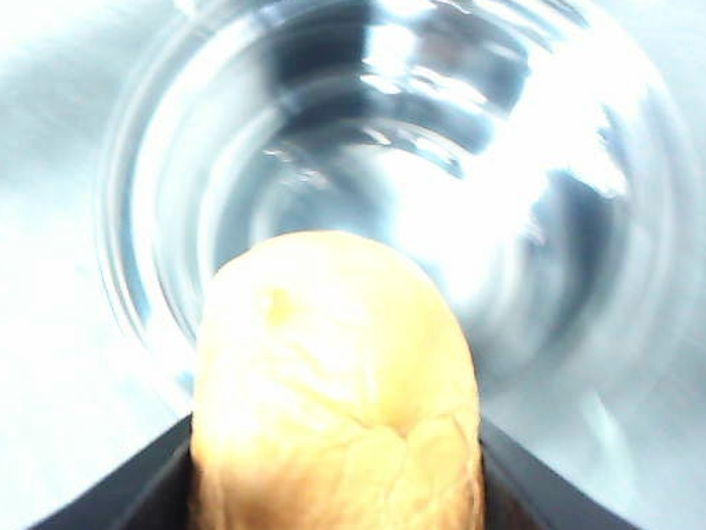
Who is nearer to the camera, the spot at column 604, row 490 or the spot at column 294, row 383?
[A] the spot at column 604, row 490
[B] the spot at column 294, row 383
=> [B] the spot at column 294, row 383
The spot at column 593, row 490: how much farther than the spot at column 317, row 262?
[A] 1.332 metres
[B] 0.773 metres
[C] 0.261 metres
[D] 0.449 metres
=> [C] 0.261 metres
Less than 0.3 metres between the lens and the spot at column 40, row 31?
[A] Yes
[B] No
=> [B] No
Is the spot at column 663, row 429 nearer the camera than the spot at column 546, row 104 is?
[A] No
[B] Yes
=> [A] No
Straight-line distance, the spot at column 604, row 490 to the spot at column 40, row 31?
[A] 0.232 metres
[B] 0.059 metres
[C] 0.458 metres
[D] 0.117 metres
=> [C] 0.458 metres
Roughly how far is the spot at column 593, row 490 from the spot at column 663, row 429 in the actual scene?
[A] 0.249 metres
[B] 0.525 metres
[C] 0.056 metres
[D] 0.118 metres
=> [C] 0.056 metres
